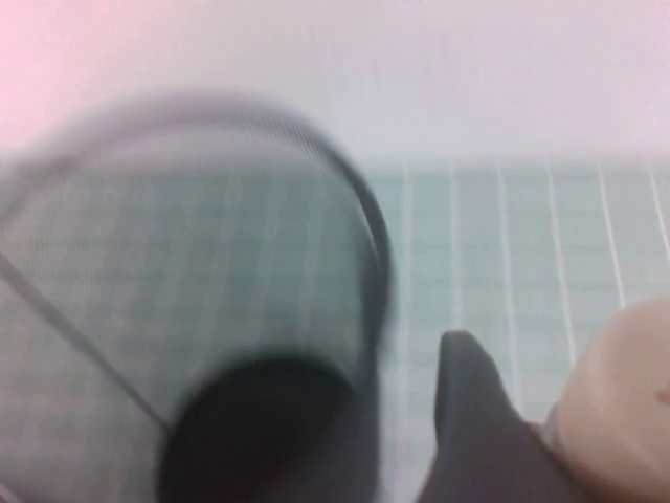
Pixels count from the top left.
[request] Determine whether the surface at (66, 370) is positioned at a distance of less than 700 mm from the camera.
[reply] Yes
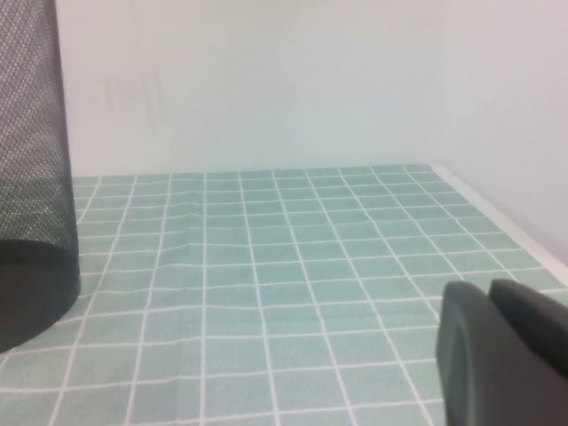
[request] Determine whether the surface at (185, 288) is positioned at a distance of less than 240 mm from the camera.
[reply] No
